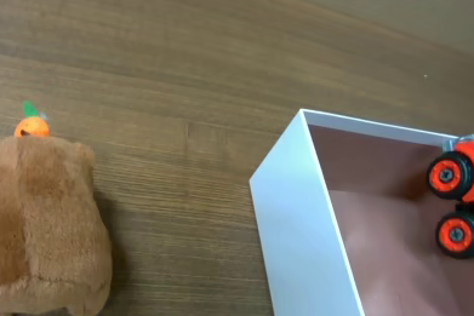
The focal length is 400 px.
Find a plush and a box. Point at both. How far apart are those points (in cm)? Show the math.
Plush: pixel (29, 231), depth: about 17.8 cm
Box: pixel (319, 291), depth: about 23.6 cm
Gap in the image plane: about 15.3 cm
Depth gap = 23.6 - 17.8 = 5.8 cm
Straight-line distance = sqrt(gap in the image plane^2 + depth gap^2) = sqrt(15.3^2 + 5.8^2) = 16.4 cm
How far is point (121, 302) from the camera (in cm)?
25.5
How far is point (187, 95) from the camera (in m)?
0.374
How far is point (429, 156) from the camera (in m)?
0.333
